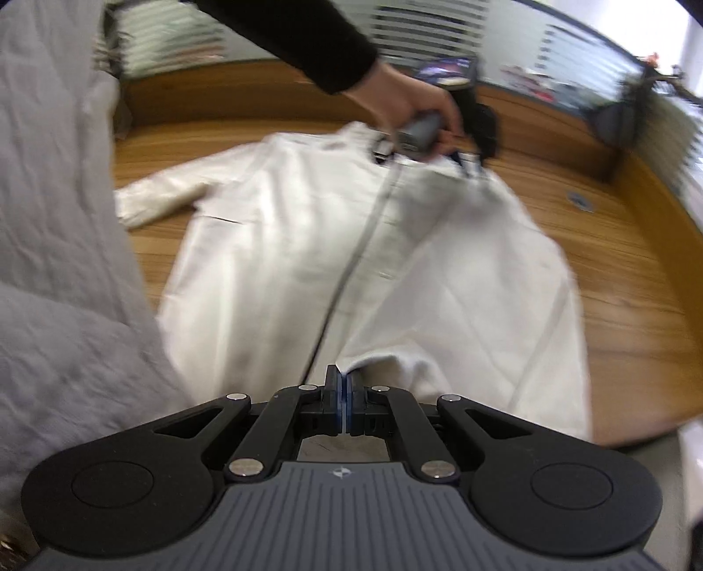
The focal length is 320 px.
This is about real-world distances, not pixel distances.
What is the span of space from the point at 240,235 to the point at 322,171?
165mm

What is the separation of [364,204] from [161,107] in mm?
564

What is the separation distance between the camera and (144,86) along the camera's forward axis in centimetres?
52.4

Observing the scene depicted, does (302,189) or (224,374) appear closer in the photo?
(224,374)

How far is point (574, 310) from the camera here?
316 mm

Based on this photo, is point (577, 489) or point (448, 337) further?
point (448, 337)

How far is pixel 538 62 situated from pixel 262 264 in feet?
2.033

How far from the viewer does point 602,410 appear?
0.250 metres

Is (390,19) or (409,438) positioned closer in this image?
(409,438)

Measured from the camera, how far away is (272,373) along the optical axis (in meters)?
0.267

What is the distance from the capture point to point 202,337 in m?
0.285

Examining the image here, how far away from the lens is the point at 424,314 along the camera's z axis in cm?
30.8

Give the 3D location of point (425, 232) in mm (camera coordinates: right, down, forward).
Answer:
(101, -79, 383)

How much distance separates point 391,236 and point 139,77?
684 mm

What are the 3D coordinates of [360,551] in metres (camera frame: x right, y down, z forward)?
(0.003, 0.037, 0.037)

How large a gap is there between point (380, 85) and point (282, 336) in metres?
0.267

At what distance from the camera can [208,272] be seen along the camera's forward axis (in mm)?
330

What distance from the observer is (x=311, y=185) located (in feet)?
1.402

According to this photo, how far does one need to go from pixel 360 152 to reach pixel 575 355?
417mm

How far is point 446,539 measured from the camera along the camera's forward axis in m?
0.038

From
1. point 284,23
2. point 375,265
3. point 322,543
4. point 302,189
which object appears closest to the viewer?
point 322,543

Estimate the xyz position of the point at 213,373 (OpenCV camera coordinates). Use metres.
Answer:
(-0.111, 0.066, 0.262)

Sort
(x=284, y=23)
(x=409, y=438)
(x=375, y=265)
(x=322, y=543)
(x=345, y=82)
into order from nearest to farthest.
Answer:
1. (x=322, y=543)
2. (x=409, y=438)
3. (x=284, y=23)
4. (x=345, y=82)
5. (x=375, y=265)
